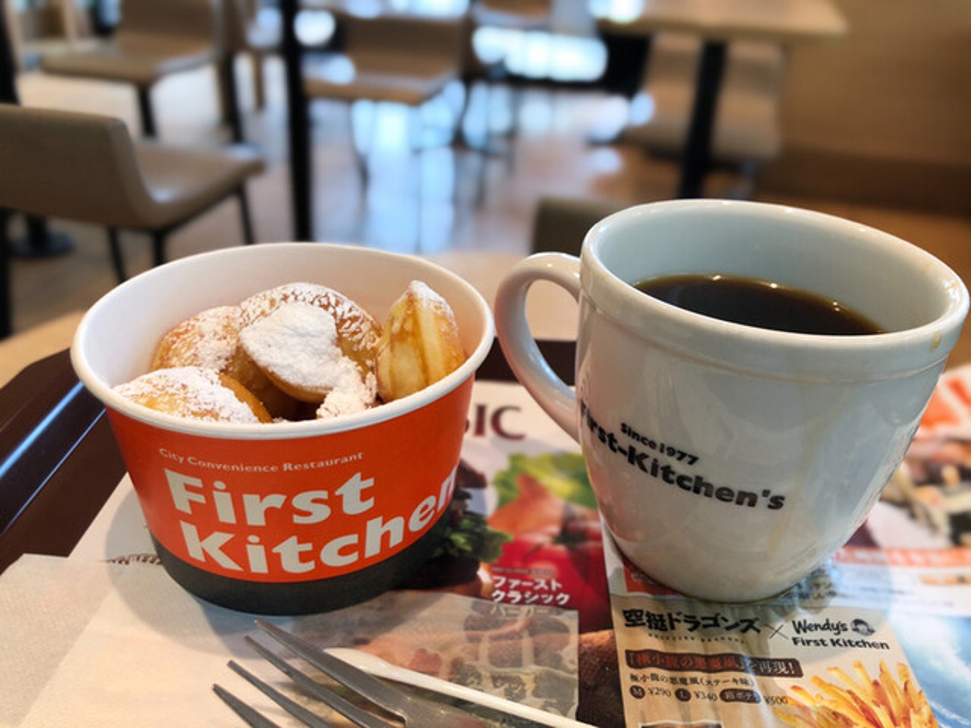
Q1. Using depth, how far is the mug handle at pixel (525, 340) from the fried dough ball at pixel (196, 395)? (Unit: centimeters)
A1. Looks like 9.5 cm.

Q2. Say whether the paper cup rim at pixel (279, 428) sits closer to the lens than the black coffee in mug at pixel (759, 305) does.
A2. yes

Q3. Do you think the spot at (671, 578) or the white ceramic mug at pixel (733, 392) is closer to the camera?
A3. The closer one is the white ceramic mug at pixel (733, 392).

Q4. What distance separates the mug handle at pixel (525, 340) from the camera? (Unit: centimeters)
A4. Maybe 31.4 cm.

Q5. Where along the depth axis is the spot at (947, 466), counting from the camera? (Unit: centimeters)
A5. Close to 34.9 cm.

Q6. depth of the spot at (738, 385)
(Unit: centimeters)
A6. 24.5 cm or so.

